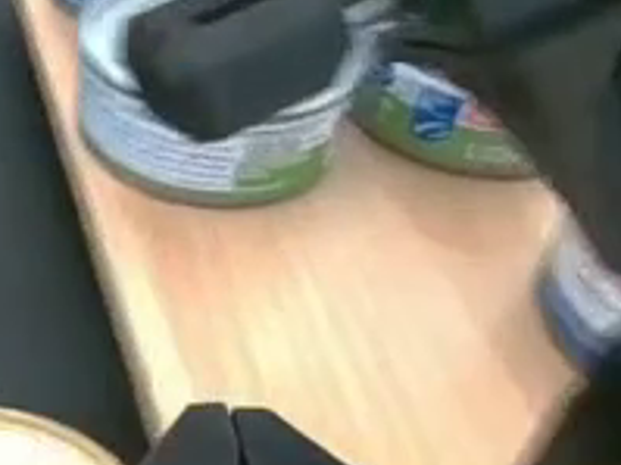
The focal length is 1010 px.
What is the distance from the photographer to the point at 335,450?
0.242 m

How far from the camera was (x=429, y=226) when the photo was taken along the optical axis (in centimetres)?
31.4

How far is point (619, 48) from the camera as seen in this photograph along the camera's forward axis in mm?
223

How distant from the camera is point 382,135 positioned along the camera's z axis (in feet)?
1.099

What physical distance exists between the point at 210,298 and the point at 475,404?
0.237 feet

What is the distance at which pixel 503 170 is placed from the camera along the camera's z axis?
0.335 m

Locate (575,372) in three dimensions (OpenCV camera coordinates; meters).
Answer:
(0.068, 0.037, 0.280)

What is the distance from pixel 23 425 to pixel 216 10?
0.105m

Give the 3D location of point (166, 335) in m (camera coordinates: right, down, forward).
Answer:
(-0.037, 0.026, 0.257)

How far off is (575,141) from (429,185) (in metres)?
0.104

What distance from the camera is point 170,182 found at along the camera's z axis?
0.958 ft

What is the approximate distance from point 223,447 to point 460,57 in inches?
5.23

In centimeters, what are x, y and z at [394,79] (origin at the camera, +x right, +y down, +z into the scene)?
(2.4, -4.6, 32.3)

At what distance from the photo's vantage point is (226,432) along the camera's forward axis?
98 mm

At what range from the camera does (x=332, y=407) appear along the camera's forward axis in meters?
0.252

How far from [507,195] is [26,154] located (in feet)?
0.553

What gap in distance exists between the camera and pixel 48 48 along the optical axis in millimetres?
345
